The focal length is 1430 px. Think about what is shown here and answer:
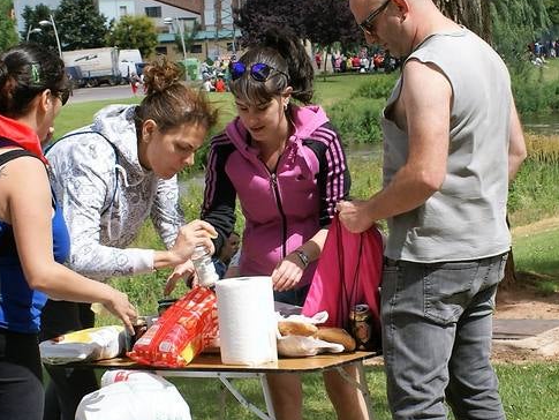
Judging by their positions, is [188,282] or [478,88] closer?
[478,88]

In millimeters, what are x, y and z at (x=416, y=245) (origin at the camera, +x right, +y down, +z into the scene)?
(428, 110, 4478)

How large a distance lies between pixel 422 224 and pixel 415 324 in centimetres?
32

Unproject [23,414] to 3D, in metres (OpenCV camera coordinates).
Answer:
(-0.79, 0.63, 4.42)

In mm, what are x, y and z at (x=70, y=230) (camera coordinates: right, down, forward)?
(-717, 70, 4916)

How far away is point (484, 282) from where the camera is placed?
180 inches

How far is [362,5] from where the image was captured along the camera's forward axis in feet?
14.6

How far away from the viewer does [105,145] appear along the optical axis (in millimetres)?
4992

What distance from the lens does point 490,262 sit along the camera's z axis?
4573mm

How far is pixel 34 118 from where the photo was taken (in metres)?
4.49

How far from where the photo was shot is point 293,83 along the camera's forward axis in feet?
16.4

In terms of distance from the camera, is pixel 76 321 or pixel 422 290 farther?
pixel 76 321

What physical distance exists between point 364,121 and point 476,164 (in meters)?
44.4

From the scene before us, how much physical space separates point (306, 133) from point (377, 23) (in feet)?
2.12

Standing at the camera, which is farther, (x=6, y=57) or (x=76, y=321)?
(x=76, y=321)

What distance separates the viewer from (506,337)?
339 inches

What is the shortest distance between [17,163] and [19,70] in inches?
13.2

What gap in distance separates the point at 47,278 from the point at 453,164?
130 centimetres

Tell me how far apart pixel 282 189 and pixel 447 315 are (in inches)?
32.3

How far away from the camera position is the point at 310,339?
461 cm

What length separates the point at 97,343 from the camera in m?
4.68
